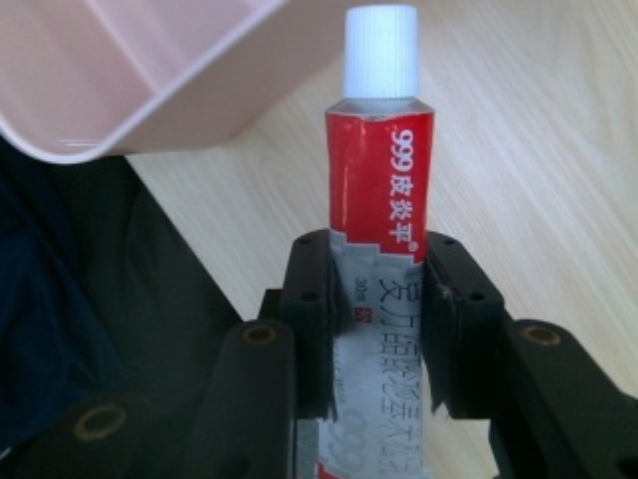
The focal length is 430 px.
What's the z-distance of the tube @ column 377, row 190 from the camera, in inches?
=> About 3.3 inches.
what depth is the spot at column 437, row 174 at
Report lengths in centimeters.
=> About 25.1 centimeters.
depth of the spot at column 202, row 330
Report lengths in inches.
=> About 13.9 inches.
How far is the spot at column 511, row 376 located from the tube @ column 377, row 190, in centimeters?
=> About 4.0 centimeters.
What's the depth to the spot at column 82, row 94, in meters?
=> About 0.194 meters.
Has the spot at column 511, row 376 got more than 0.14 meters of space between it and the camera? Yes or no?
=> No.
